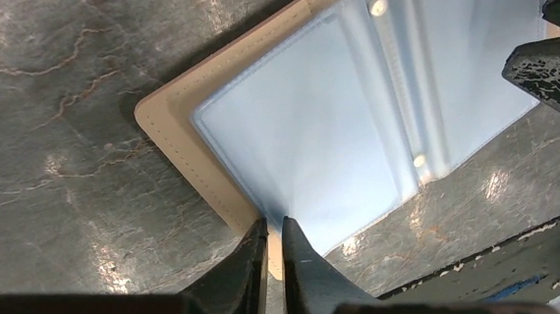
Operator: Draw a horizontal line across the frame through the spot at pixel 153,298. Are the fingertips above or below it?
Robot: The fingertips appear above the spot at pixel 153,298 in the frame.
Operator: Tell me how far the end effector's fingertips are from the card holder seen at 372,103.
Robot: Estimated at 60 millimetres.
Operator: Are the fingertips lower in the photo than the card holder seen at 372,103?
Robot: Yes.
